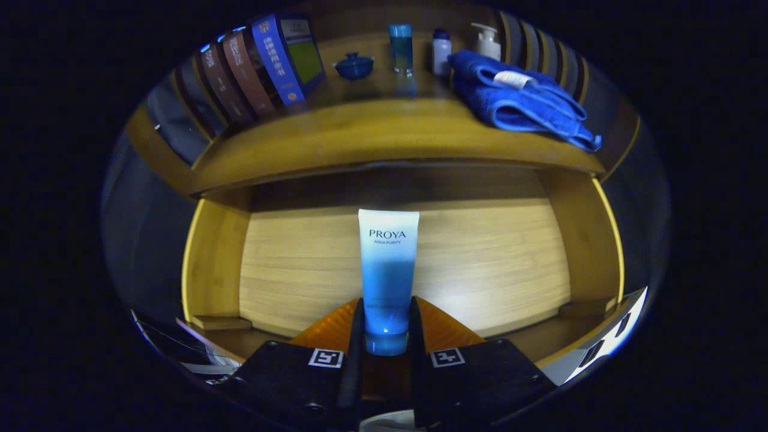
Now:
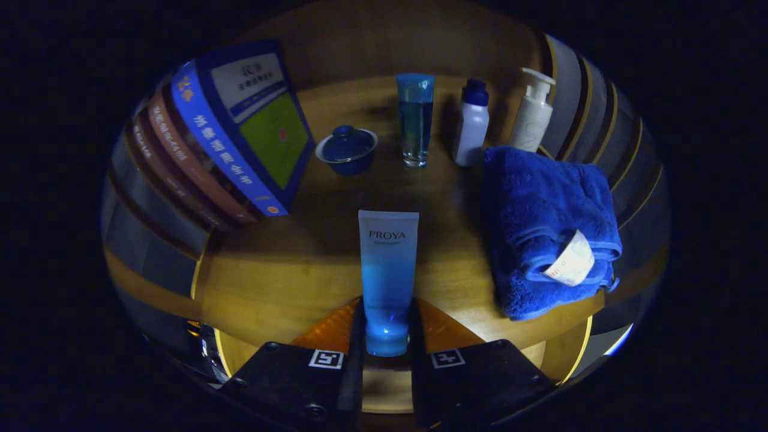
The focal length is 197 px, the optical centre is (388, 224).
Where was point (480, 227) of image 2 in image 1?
[454, 96]
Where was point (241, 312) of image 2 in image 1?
[240, 163]
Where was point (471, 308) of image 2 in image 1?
[453, 125]
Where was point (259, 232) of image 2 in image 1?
[276, 115]
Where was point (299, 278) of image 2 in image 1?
[306, 124]
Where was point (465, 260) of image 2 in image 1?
[443, 106]
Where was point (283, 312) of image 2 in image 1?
[284, 145]
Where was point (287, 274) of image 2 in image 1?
[296, 125]
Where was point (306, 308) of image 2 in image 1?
[307, 136]
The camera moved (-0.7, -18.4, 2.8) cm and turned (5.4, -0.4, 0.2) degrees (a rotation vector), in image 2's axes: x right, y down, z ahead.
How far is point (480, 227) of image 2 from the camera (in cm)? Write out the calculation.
Match in image 1: (454, 96)
Lens distortion: too large to triangulate
Depth by eye ≈ 19.2 cm
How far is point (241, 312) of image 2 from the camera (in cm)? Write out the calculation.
Match in image 1: (240, 163)
Lens distortion: too large to triangulate
Depth by eye ≈ 15.5 cm
